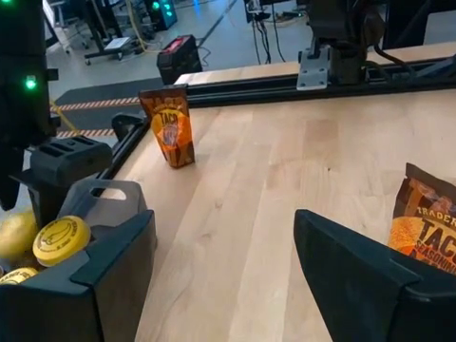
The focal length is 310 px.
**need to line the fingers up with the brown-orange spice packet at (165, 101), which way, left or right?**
left

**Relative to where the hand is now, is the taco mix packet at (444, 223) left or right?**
right

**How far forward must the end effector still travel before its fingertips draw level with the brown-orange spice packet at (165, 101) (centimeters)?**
about 35.6 cm

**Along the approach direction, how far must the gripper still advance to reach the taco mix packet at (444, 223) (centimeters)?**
about 8.7 cm

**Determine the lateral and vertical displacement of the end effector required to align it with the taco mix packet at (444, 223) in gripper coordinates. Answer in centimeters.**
right 15.9 cm and down 4.7 cm

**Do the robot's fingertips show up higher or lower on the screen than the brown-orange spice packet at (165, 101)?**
lower

